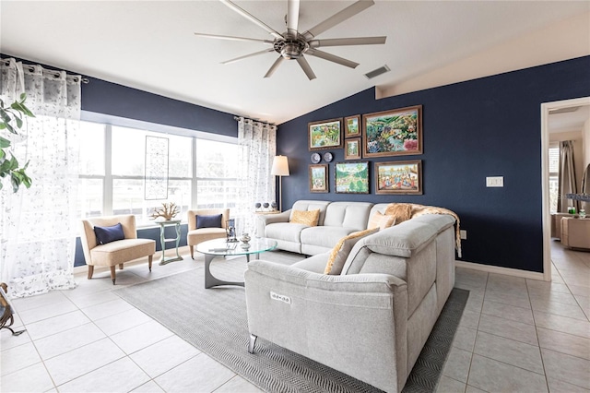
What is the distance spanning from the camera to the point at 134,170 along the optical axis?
440 centimetres

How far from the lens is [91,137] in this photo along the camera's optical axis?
13.1ft

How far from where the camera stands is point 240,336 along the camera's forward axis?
81.6 inches

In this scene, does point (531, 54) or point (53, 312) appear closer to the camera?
point (53, 312)

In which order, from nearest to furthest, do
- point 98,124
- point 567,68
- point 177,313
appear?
point 177,313
point 567,68
point 98,124

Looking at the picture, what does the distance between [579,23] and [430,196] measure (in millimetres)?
2524

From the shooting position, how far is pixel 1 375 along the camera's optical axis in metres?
1.67

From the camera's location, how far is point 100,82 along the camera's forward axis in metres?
3.54

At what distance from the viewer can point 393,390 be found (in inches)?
51.0

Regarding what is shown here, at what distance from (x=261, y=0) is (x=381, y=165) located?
9.98ft

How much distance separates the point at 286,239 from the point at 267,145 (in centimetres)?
235

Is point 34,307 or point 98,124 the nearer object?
point 34,307

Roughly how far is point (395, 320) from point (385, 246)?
1.26 ft

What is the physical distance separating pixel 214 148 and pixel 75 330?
12.9 ft

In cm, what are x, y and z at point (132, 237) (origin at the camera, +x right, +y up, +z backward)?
(-234, -59, -384)

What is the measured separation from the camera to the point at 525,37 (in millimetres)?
3400

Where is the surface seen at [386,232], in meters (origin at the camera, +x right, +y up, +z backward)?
(0.55, -0.22, -1.59)

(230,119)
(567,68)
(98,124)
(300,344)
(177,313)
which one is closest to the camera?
(300,344)

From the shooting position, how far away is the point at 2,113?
7.05ft

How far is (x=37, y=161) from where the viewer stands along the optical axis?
3012mm

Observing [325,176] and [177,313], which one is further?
[325,176]

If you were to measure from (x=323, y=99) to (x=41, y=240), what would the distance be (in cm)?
453

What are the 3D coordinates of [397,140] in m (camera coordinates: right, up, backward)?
(1.68, 0.91, -4.36)
